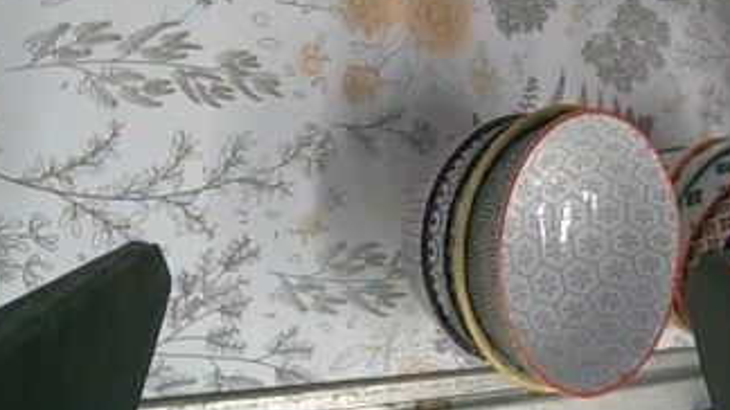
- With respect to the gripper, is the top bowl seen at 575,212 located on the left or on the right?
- Right
